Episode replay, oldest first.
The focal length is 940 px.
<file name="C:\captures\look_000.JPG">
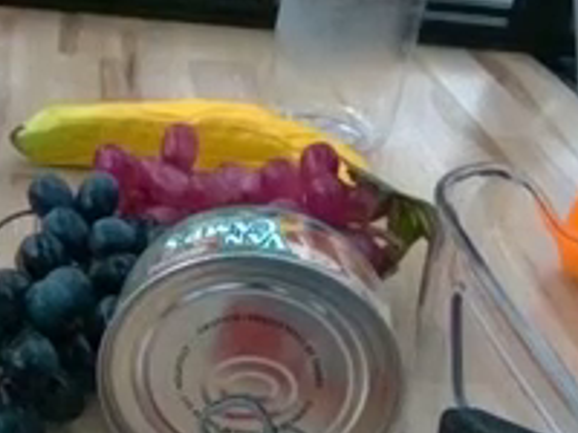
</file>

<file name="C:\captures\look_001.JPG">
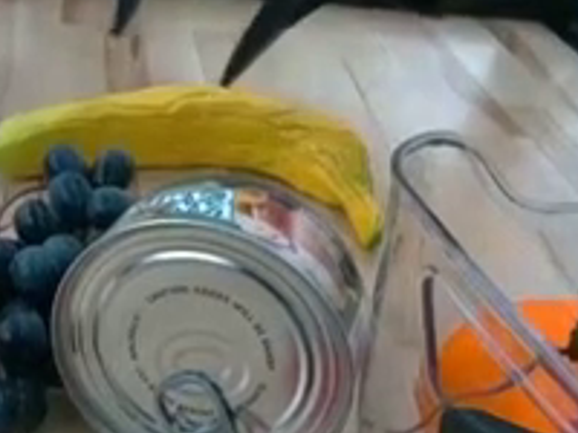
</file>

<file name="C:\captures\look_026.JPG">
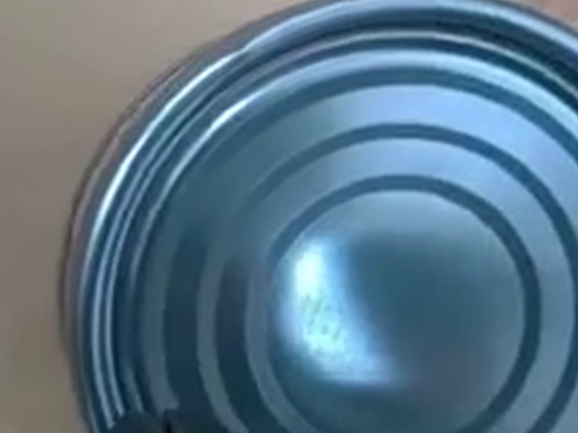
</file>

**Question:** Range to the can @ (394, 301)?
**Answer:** The camera is 0.134 m from the can @ (394, 301).

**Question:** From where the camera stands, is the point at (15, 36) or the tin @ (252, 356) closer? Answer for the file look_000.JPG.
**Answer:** Looks like the tin @ (252, 356).

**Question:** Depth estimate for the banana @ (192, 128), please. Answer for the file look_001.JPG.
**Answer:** It's about 0.442 m away.

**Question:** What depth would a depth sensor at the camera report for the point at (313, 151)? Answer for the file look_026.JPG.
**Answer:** About 0.127 m from the camera.

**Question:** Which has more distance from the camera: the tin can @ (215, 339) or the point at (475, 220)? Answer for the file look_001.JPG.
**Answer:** The point at (475, 220) is further.

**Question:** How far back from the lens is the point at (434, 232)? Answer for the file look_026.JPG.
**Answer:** The point at (434, 232) sits about 0.134 m away.

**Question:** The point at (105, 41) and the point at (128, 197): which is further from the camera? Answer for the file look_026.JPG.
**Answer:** the point at (105, 41)

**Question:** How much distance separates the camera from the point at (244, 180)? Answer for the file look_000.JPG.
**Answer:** The point at (244, 180) sits about 0.375 m away.

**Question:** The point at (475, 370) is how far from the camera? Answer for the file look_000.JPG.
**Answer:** Around 0.357 m.

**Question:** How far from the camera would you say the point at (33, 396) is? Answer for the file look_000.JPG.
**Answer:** Depth: 0.273 m.

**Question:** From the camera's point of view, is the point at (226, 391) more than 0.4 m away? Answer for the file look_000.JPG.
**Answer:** no

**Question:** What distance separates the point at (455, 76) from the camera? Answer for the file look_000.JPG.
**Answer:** That's 0.729 m.

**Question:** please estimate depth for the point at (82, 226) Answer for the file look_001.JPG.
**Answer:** About 0.312 m from the camera.

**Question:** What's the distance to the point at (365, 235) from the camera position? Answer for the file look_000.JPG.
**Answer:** 0.371 m, roughly.

